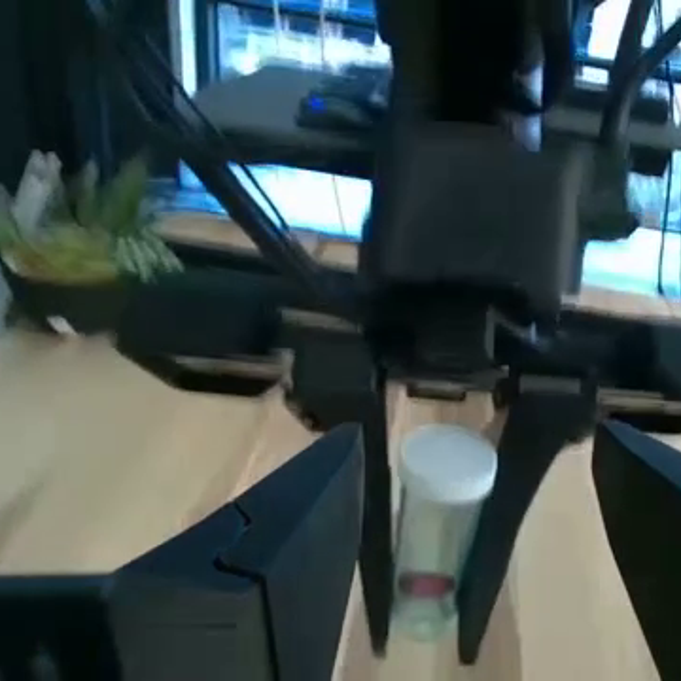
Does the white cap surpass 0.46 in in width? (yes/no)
yes
